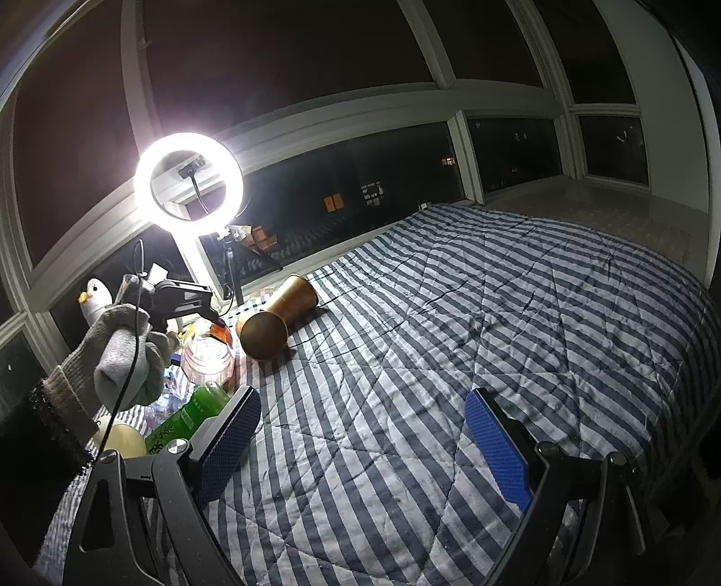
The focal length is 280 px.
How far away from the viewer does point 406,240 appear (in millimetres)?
608

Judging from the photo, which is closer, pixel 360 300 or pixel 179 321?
pixel 360 300

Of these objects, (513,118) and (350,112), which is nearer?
(350,112)

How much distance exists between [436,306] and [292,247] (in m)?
0.534

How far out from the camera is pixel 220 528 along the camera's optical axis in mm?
175

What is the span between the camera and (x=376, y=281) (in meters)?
0.520

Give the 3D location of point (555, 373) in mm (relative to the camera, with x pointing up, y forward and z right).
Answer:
(-59, 222, 191)

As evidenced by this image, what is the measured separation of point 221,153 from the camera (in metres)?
0.422

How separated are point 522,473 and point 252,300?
2.111 ft

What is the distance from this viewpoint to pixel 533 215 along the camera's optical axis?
2.224ft

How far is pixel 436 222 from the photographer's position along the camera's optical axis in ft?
2.003

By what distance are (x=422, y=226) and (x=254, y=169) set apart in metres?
0.466

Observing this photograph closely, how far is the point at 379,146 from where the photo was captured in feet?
2.411

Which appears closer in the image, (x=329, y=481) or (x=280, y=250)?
(x=329, y=481)

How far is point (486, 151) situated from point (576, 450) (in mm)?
1026

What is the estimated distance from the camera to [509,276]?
0.376 metres

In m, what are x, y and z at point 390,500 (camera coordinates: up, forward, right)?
(-0.142, 0.177, 0.021)

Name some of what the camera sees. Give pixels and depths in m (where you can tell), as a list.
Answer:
- green bottle [189, 414]: 0.245 m
- ring light [189, 185]
- quilt [495, 315]: 0.325 m
